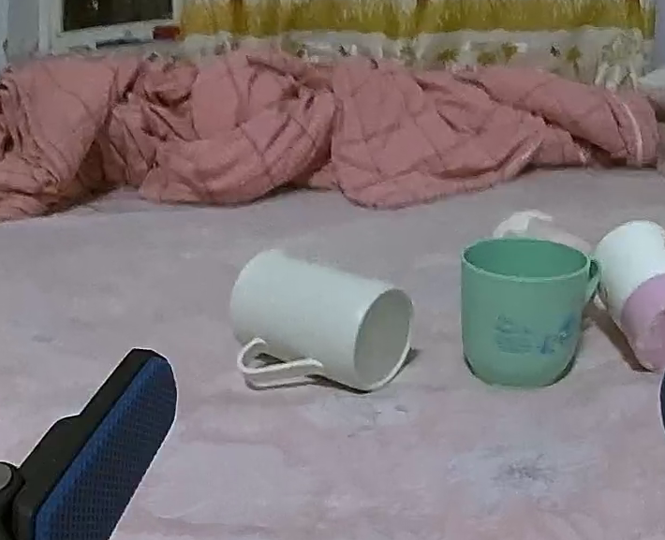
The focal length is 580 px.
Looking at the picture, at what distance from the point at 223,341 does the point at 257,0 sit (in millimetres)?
1113

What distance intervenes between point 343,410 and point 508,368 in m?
0.116

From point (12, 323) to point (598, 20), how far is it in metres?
1.354

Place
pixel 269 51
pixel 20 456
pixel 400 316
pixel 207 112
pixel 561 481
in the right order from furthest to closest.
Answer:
1. pixel 269 51
2. pixel 207 112
3. pixel 400 316
4. pixel 20 456
5. pixel 561 481

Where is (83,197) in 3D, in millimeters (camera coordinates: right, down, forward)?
(-518, -133, 1109)

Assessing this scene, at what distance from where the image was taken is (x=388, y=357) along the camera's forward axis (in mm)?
400

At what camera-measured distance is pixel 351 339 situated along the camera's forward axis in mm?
365

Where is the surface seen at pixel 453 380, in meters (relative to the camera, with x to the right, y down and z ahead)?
(0.083, 0.079, 0.395)

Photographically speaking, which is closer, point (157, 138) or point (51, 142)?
point (51, 142)

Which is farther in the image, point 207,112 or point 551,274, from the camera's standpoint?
point 207,112

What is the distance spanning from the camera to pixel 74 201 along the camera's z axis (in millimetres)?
1085

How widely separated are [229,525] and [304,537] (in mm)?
36

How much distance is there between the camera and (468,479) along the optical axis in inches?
11.03

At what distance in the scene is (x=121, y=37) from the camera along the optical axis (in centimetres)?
150.5

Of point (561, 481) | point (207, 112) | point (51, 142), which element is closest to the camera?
point (561, 481)

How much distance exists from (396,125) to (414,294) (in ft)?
2.056

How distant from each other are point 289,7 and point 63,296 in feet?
3.199

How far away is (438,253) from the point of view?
2.278 ft

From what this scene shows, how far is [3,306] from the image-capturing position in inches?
21.22

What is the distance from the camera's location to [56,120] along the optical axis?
1000 mm

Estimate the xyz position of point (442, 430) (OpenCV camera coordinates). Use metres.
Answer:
(0.063, 0.097, 0.331)

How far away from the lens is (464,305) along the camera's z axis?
1.316 feet

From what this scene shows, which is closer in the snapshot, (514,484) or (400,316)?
(514,484)
